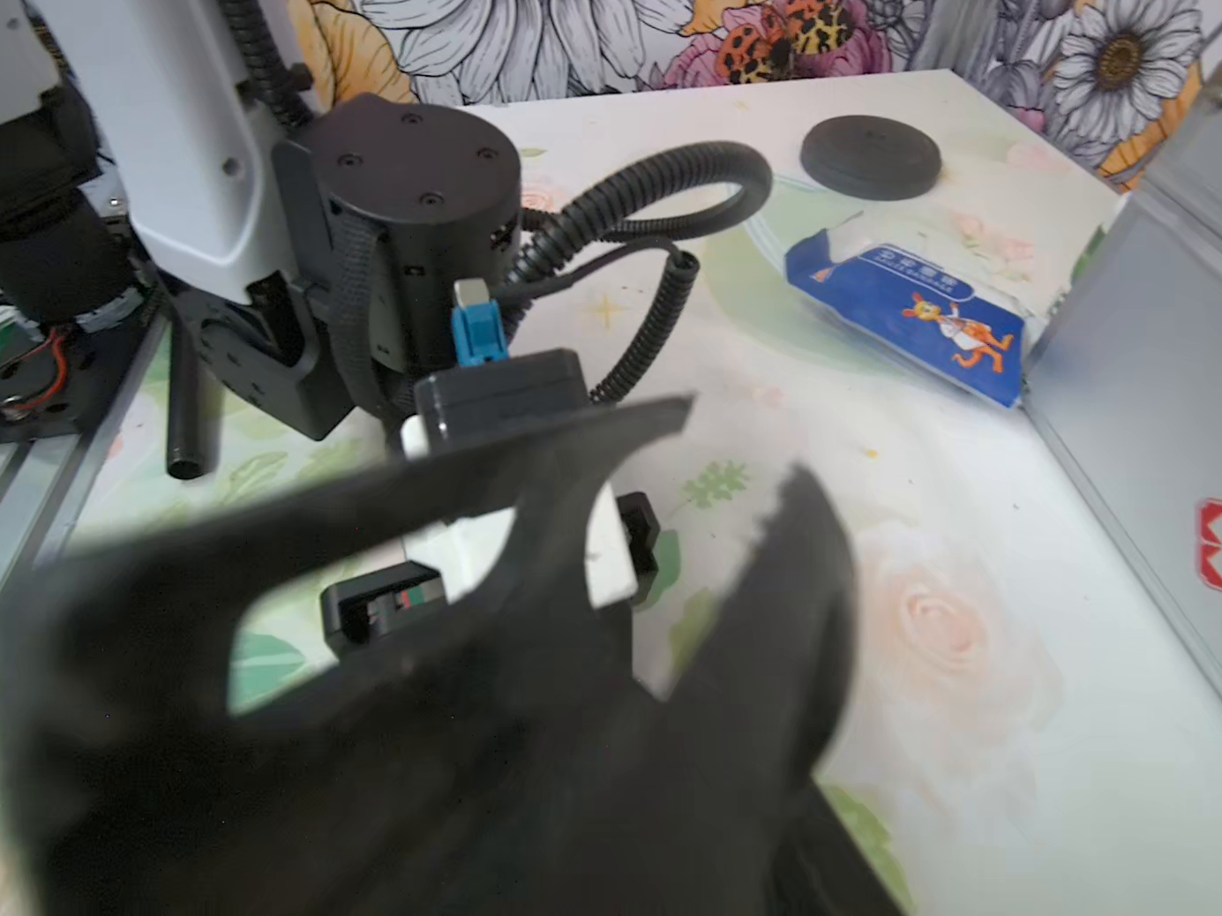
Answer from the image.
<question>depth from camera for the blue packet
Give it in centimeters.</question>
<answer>about 34.0 cm</answer>
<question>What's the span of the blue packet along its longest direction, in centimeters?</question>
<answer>about 13.6 cm</answer>
